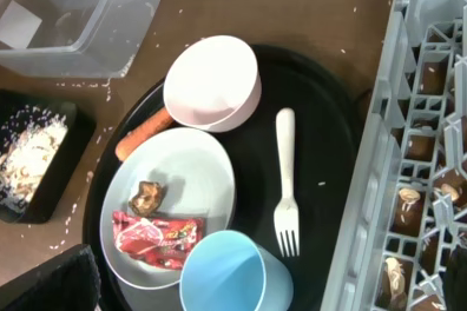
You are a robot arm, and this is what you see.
> What left-right shift would put the TCP in line with the carrot? Answer in cm. Count right as positive.
-14.0
> Tell me the end-effector-frame translation to the light-blue cup. Answer in cm. Positive means right and up and forward.
(-2.9, -21.0, 19.5)
> Does the end effector have to travel left to line up with the red wrapper?
yes
> How far are the fingers' ends from the grey plate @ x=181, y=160? Answer in cm.
39.1
> Estimate how much forward motion is left before the fingertips come level with the red wrapper. Answer in cm.
26.7
